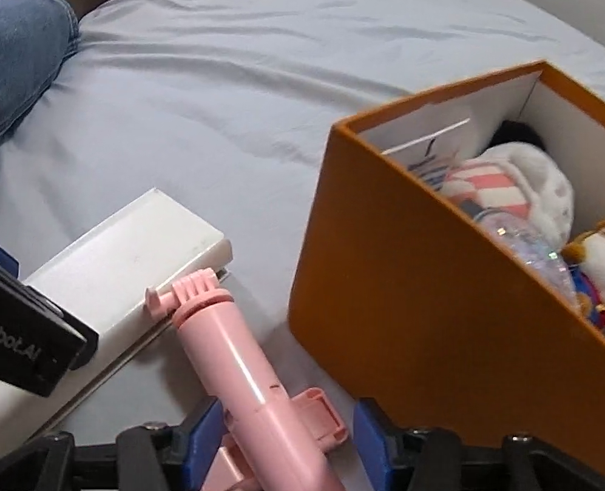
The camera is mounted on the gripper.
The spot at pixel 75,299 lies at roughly 186 mm from the camera.
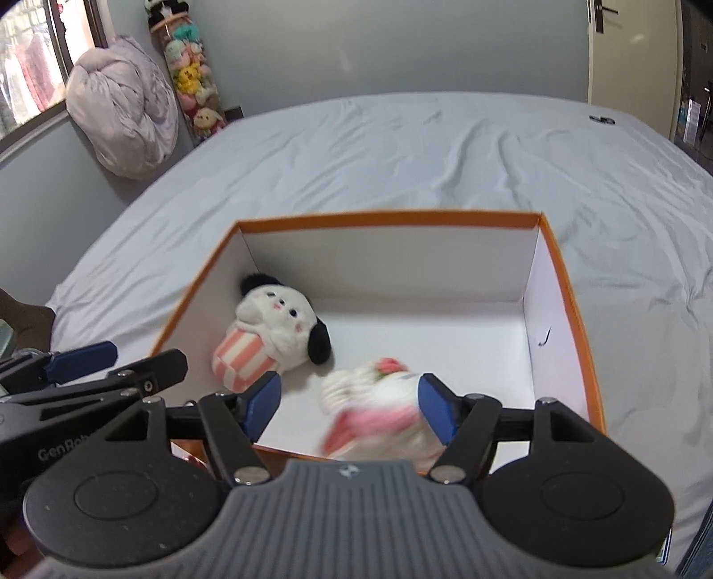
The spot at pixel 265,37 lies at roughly 1487 mm from the camera.
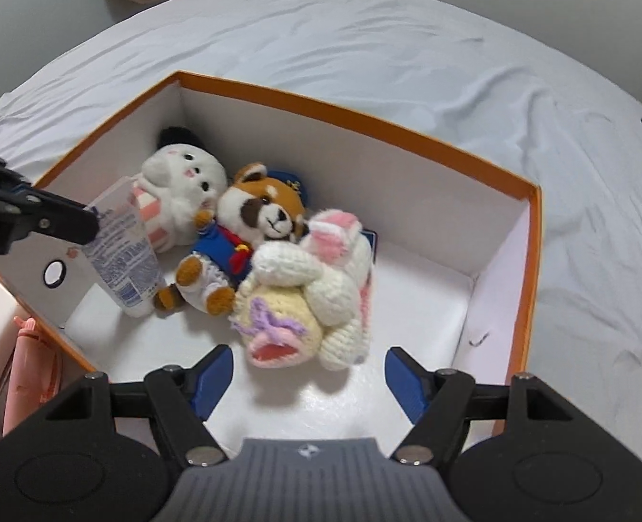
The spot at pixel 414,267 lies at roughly 290 mm from the camera.
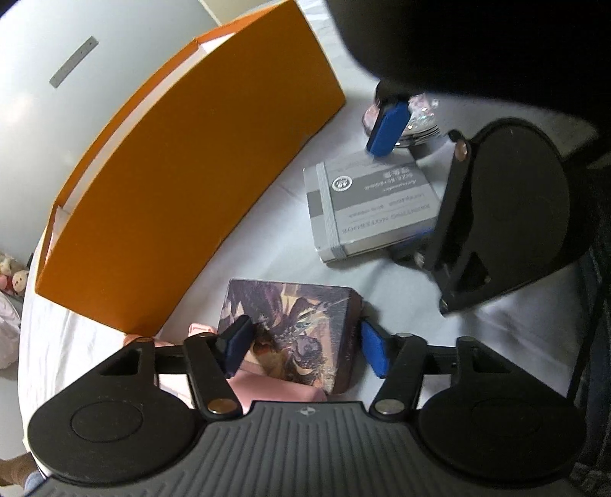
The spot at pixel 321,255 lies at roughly 180 mm from the camera.
